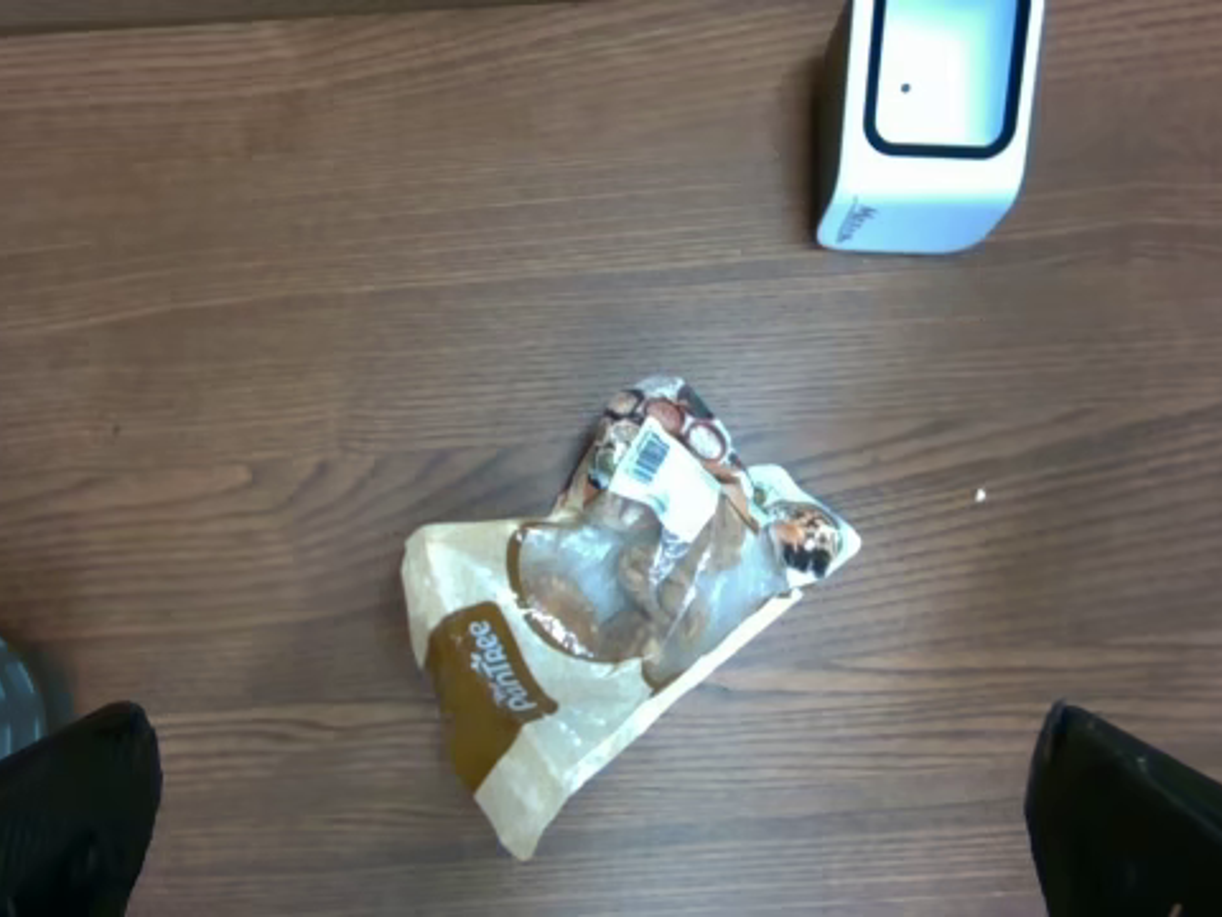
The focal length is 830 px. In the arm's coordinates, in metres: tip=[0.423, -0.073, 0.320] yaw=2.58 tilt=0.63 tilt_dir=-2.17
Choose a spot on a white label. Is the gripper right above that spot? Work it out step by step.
White label: at (660, 475)
Where the gripper would land: (557, 643)
Gap right in the image ≈ 0.046 m
Gap up in the image ≈ 0.076 m
Image right, in the arm's axes = (cos(yaw), sin(yaw)) = (cos(2.58), sin(2.58)) = (-0.846, 0.533)
Image up, in the arm's axes = (-sin(yaw), cos(yaw)) = (-0.533, -0.846)
Move = gap right · image right + gap up · image up = 0.046 · (-0.846, 0.533) + 0.076 · (-0.533, -0.846) = (-0.079, -0.040) m
Goal = tip + move = (0.423, -0.073) + (-0.079, -0.040) = (0.344, -0.113) m
Length of the move = √((-0.079)² + (-0.040)²) = 0.089 m
Lined up (within 0.02 m)? 0.089 ≥ 0.02, so no
